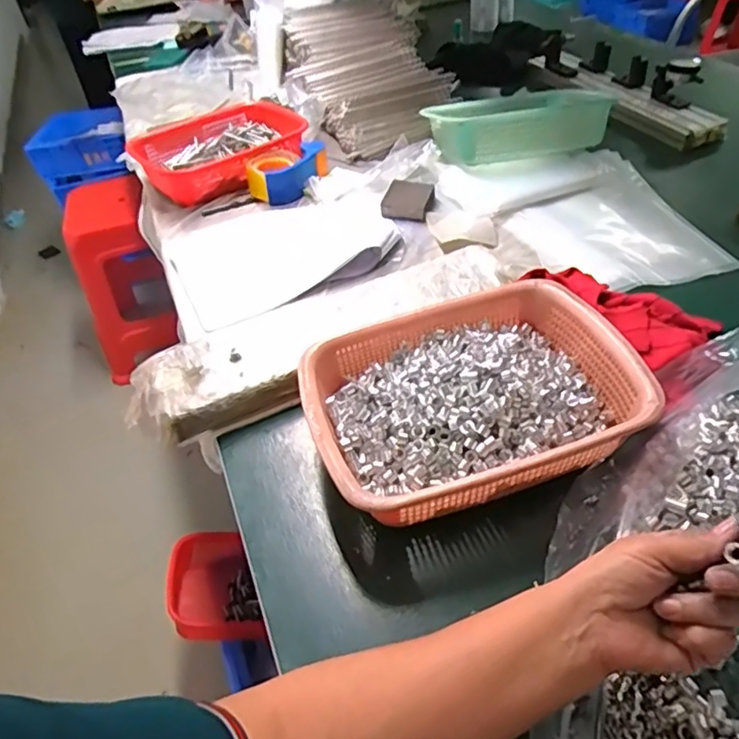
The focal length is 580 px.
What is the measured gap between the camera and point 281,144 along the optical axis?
0.991 meters

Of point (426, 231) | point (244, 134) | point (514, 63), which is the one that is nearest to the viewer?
point (426, 231)

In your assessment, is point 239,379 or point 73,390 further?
point 73,390

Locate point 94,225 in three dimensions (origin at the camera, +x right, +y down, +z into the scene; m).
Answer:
(-0.677, -0.357, 1.455)

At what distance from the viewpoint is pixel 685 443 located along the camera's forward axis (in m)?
0.513

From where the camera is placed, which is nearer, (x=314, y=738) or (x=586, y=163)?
(x=314, y=738)

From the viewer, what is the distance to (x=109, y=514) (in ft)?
5.955

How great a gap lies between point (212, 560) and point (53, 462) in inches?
35.46

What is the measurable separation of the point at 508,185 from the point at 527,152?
60 millimetres

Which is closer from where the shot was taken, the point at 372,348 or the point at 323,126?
the point at 372,348

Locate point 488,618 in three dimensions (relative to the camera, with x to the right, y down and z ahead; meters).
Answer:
(0.077, 0.160, 0.377)

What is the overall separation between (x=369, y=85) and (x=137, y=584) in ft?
5.135

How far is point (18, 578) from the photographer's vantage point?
1717 millimetres

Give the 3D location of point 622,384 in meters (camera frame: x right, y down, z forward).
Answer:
(0.232, 0.014, 0.530)

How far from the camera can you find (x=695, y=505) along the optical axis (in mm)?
469

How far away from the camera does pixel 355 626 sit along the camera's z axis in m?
0.452

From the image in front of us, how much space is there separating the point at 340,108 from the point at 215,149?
0.243m

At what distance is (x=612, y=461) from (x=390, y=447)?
202mm

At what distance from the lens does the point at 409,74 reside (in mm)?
1141

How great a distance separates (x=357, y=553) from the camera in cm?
50.0

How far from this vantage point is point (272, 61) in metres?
1.391

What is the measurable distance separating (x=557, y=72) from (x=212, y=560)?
1216mm

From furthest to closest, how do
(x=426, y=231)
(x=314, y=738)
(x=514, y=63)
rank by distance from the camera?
(x=514, y=63)
(x=426, y=231)
(x=314, y=738)
